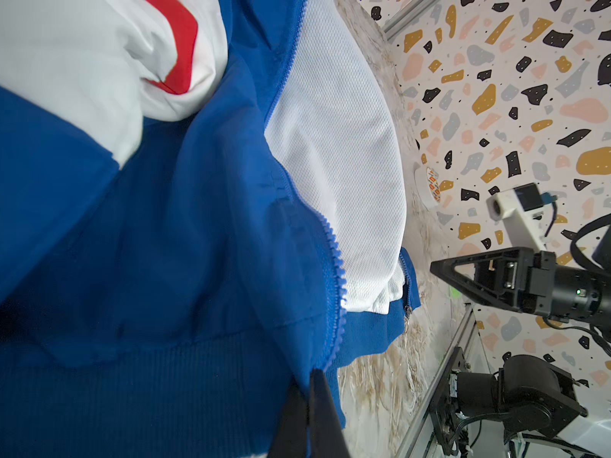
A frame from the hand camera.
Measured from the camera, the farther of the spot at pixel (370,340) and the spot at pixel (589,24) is the spot at pixel (589,24).
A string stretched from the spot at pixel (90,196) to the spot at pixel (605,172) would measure 82 centimetres.
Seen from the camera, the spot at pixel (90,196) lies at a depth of 10 centimetres.
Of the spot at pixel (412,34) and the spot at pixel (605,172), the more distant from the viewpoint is the spot at pixel (412,34).
